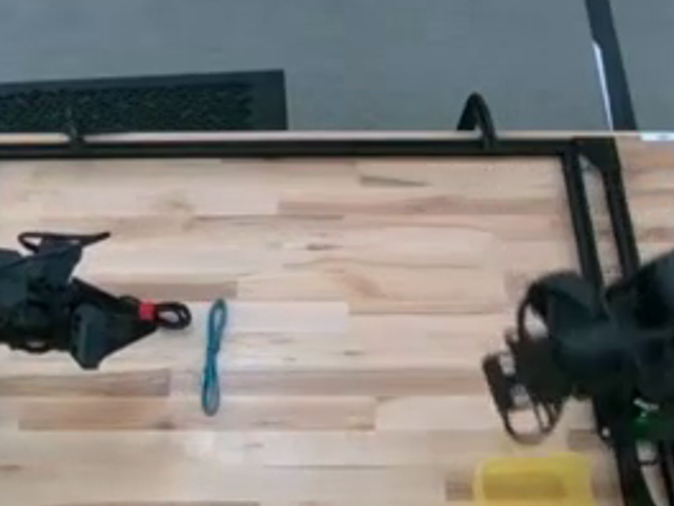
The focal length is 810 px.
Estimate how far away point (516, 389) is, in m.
0.736
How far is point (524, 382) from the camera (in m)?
0.741
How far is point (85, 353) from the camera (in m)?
0.761
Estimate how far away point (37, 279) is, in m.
0.797
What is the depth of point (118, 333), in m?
0.827
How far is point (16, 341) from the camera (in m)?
0.799
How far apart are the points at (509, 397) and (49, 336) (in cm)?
44.5
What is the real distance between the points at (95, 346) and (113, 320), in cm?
6.1
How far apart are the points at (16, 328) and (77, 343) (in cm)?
7.5
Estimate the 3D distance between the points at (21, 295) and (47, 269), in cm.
3.4
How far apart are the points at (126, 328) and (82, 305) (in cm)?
6.9
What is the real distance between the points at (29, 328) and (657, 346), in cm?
56.1
